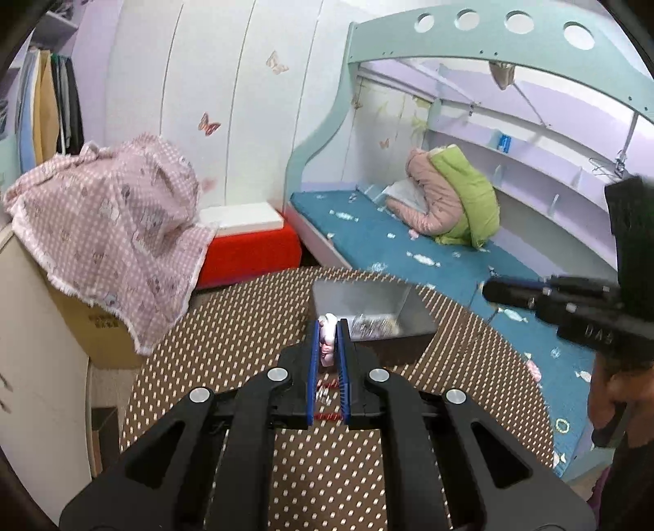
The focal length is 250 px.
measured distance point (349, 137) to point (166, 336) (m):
1.609
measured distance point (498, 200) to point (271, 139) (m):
1.536
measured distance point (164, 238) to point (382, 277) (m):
0.918
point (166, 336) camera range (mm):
267
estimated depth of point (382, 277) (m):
0.456
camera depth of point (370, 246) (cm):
114.3
